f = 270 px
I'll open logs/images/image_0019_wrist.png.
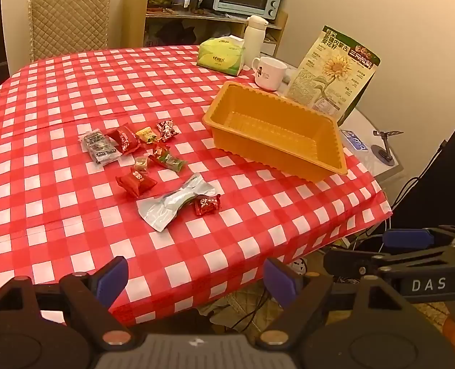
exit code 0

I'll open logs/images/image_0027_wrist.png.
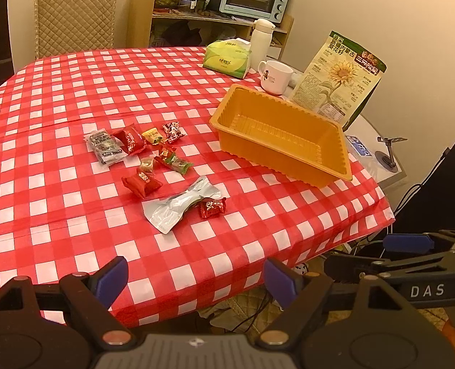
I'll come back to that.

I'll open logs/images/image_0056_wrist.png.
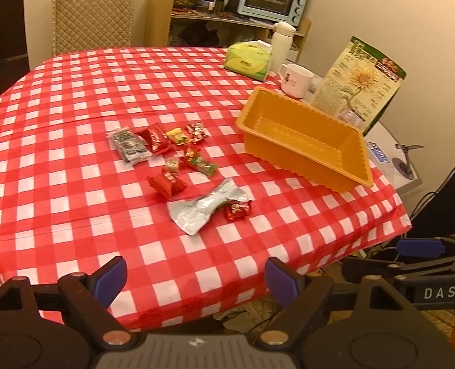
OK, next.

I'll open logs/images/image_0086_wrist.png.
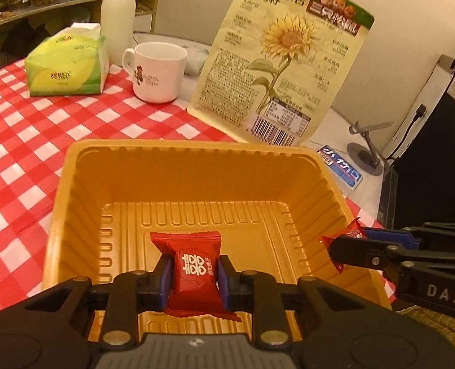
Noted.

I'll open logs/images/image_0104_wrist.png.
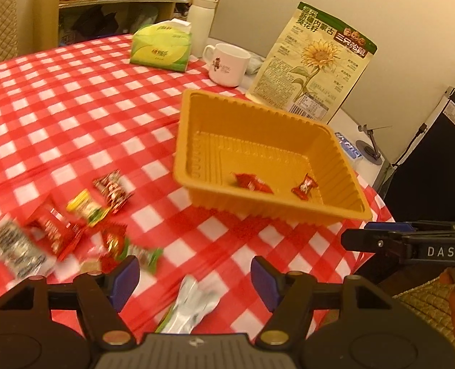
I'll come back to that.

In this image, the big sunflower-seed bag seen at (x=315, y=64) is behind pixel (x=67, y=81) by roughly 0.07 metres.
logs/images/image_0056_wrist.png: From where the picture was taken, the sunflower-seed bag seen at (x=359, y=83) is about 0.64 metres away.
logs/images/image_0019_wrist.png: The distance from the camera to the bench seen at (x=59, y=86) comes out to 0.57 metres.
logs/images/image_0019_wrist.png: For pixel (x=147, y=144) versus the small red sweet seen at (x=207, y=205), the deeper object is pixel (x=147, y=144).
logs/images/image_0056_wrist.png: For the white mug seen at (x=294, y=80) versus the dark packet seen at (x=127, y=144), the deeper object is the white mug.
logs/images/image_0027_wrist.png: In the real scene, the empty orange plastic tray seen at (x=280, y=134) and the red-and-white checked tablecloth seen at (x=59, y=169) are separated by 0.48 metres, point to point.
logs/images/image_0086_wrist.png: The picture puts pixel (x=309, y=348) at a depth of 0.05 metres.
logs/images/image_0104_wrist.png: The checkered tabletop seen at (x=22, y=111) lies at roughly 0.36 metres from the camera.
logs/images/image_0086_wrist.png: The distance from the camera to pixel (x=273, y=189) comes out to 0.33 metres.
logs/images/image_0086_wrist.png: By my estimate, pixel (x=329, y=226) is 0.27 metres from the camera.
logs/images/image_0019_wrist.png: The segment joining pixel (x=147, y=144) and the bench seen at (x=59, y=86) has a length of 0.35 metres.
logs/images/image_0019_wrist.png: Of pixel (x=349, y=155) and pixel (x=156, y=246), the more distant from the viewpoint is pixel (x=349, y=155).
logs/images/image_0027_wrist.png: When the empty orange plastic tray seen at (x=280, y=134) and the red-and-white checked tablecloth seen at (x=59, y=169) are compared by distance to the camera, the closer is the red-and-white checked tablecloth.
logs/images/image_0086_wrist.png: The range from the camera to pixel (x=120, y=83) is 0.43 metres.
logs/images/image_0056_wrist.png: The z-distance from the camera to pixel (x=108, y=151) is 0.43 metres.
